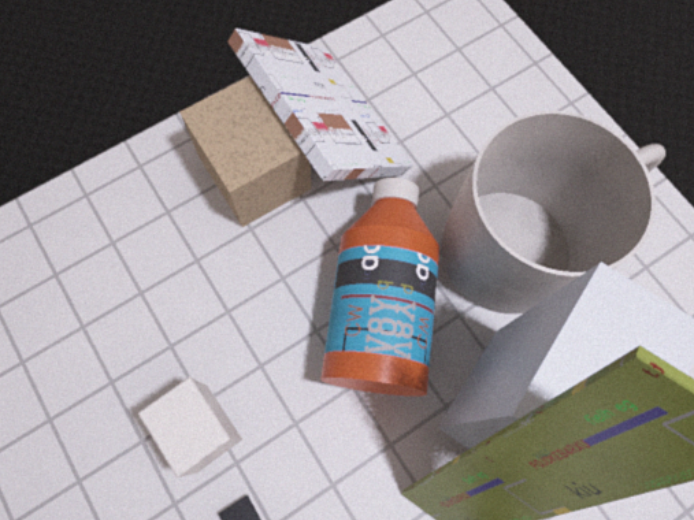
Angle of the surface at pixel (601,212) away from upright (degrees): 2
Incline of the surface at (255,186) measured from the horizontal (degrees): 89
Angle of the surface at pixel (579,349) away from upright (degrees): 90
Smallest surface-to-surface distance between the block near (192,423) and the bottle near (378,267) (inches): 2.3
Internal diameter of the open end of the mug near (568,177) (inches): 3.6
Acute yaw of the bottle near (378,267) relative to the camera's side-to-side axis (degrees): 83
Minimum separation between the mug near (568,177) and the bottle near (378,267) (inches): 0.3
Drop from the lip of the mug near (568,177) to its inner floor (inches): 3.8
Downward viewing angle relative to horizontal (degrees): 72
